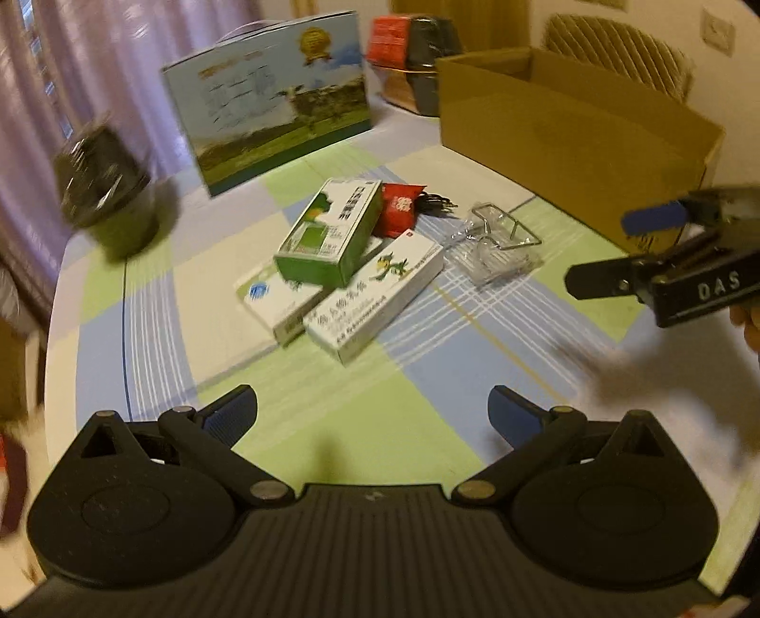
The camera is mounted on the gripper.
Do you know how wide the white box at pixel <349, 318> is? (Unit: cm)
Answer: 4.6 cm
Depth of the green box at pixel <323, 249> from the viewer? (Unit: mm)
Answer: 260 mm
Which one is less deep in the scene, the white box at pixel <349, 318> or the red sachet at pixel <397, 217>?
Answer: the white box
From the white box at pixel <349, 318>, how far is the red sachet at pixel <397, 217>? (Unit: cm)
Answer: 13.1 cm
